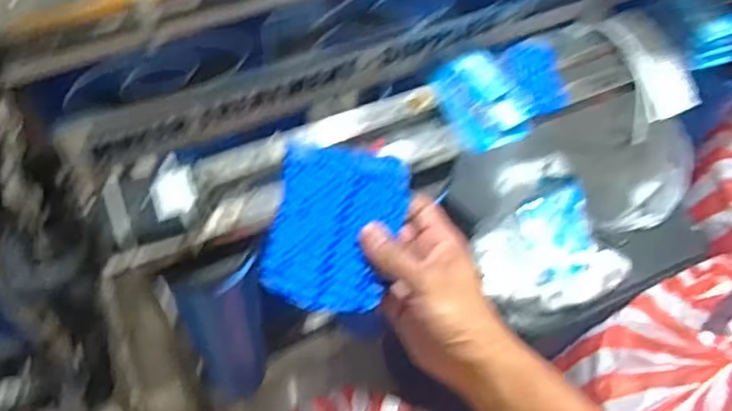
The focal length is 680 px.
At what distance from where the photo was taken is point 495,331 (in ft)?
1.583

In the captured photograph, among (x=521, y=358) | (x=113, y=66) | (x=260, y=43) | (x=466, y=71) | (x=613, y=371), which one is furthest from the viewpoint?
(x=613, y=371)

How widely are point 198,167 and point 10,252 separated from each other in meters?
0.204

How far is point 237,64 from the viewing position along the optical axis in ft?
2.095

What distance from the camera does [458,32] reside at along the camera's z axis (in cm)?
76.0

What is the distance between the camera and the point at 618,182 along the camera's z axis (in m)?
0.949

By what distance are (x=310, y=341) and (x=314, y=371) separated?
7.1 cm

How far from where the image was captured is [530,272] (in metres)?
0.888

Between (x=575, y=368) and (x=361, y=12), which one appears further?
(x=575, y=368)

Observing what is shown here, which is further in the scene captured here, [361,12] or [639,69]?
[639,69]

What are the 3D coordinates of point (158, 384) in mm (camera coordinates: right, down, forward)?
(-461, 398, 1484)

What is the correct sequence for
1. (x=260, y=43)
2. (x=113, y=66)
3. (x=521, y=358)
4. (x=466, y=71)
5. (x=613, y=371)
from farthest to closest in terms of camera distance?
(x=613, y=371) → (x=466, y=71) → (x=260, y=43) → (x=113, y=66) → (x=521, y=358)

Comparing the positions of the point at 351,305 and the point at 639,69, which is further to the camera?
the point at 639,69

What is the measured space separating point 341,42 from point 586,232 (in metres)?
0.431

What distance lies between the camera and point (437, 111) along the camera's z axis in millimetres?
747

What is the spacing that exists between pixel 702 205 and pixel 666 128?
0.488 feet

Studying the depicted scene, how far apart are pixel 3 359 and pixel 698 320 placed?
33.02 inches

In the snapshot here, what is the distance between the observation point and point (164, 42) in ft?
1.839

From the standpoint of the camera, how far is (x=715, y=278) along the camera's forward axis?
2.813 feet

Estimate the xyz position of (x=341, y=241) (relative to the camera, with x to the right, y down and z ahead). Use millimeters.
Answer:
(-18, 27, 503)

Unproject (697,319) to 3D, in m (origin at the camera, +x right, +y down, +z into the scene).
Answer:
(0.386, 0.133, 0.825)

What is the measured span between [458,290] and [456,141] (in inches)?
10.25

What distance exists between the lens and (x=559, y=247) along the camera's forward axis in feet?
2.937
